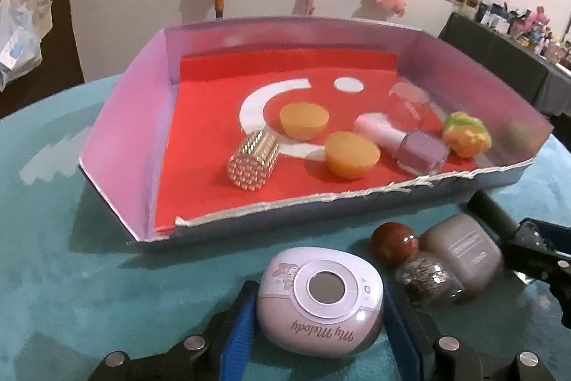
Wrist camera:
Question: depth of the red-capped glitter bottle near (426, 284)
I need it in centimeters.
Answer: I'd say 11.9 cm.

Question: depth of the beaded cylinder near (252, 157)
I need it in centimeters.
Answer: I'd say 14.9 cm.

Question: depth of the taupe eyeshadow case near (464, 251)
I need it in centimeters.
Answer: I'd say 14.1 cm.

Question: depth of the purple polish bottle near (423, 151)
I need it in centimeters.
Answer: I'd say 19.1 cm.

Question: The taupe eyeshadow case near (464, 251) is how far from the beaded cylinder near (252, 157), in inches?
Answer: About 5.0 in apart.

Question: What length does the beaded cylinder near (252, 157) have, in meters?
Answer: Around 0.041 m long.

